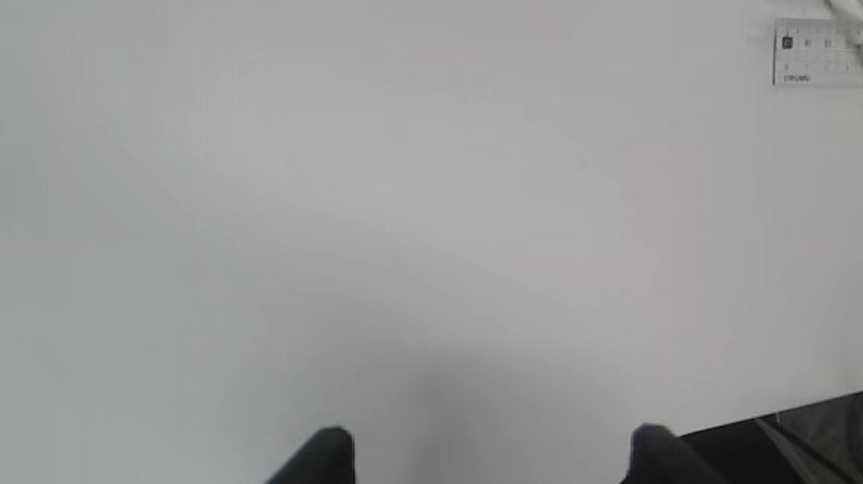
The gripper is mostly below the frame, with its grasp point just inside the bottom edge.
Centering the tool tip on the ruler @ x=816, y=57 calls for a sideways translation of 15.4 centimetres to the right.
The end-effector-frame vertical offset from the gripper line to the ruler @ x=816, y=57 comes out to 4.9 centimetres up.
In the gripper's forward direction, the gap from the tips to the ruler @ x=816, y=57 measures 26.3 centimetres.
